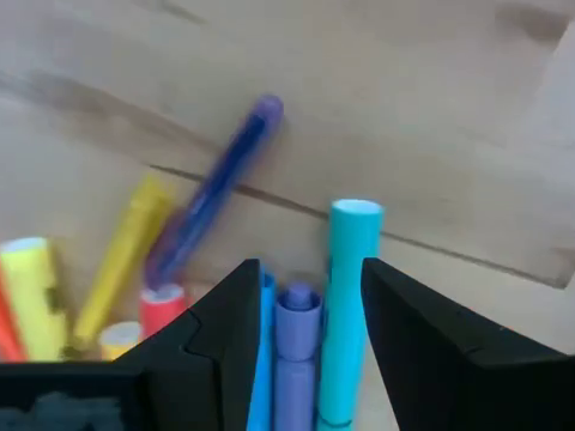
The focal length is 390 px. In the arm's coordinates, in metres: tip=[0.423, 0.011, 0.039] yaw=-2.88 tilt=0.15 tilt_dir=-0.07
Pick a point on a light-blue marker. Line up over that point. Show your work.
Light-blue marker: at (349, 307)
Spot straight below the gripper: (325, 234)
Gap right in the picture: about 0.011 m
Gap up in the picture: about -0.026 m
Picture right, in the arm's axes = (cos(yaw), sin(yaw)) = (cos(-2.88), sin(-2.88)) = (-0.966, -0.259)
Picture up, in the arm's axes = (-sin(yaw), cos(yaw)) = (0.259, -0.966)
Move = gap right * picture right + gap up * picture up = 0.011 * (-0.966, -0.259) + (-0.026) * (0.259, -0.966) = (-0.017, 0.022) m
Target = tip + move = (0.423, 0.011) + (-0.017, 0.022) = (0.406, 0.033) m
Length of the move = sqrt((-0.017)^2 + 0.022^2) = 0.028 m
Lined up already (within 0.02 m)? 0.028 >= 0.02, so no
